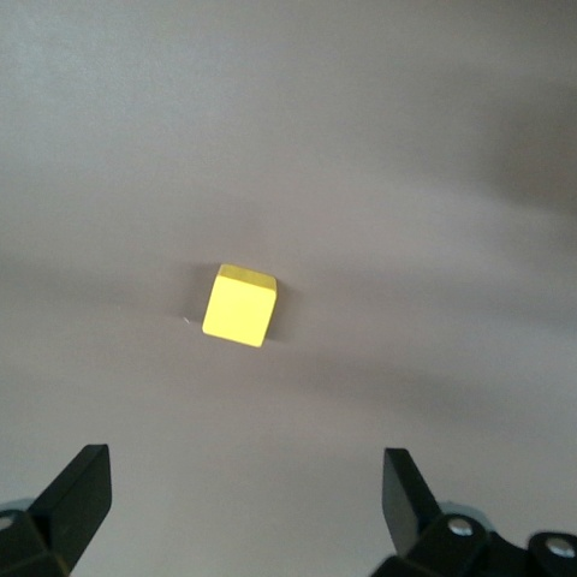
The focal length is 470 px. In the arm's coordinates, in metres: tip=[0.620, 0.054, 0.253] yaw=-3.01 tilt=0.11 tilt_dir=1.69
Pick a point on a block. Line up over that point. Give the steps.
Block: pixel (241, 305)
Going straight down, the gripper lands at: (265, 304)
Offset right in the picture ~ -0.020 m
Offset up in the picture ~ -0.001 m
Picture right, in the arm's axes = (cos(yaw), sin(yaw)) = (cos(-3.01), sin(-3.01)) = (-0.991, -0.131)
Picture up, in the arm's axes = (-sin(yaw), cos(yaw)) = (0.131, -0.991)
Move = offset right * picture right + offset up * picture up = -0.020 * (-0.991, -0.131) + (-0.001) * (0.131, -0.991) = (0.020, 0.004) m
New position = tip + move = (0.620, 0.054) + (0.020, 0.004) = (0.640, 0.058) m
Distance to move = sqrt(0.020**2 + 0.004**2) = 0.02040 m
Lined up to begin with (within 0.02 m)? 0.02040 >= 0.02, so no
